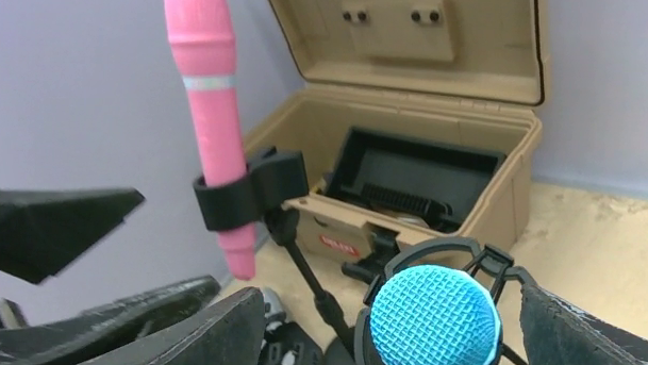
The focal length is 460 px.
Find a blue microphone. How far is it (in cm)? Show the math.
Pixel: (435, 325)
Edge pixels: (370, 329), (500, 329)
Span in pixels = 500 - 370 = 130 px
Physical span: about 4.9 cm
Depth = focal length * physical span / span in pixels = 460 * 4.9 / 130 = 17.3 cm
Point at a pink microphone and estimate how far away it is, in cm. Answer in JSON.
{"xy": [197, 15], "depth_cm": 30.7}
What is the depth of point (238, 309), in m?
0.119
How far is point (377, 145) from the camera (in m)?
0.760
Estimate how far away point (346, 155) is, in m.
0.763
